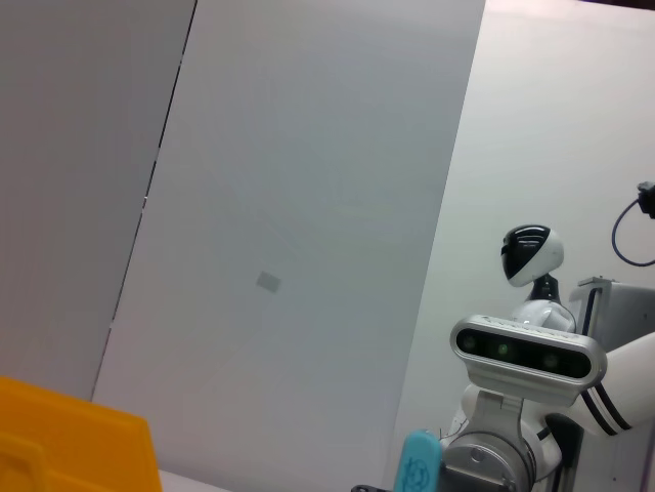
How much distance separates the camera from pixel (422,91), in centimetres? Approximately 83.7 cm
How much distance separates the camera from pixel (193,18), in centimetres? Approximately 88.7 cm
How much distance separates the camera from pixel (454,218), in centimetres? Approximately 242.1 cm
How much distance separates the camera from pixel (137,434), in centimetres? Approximately 51.0 cm
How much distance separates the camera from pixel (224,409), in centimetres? Approximately 81.9 cm
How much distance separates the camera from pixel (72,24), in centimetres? Approximately 63.9 cm
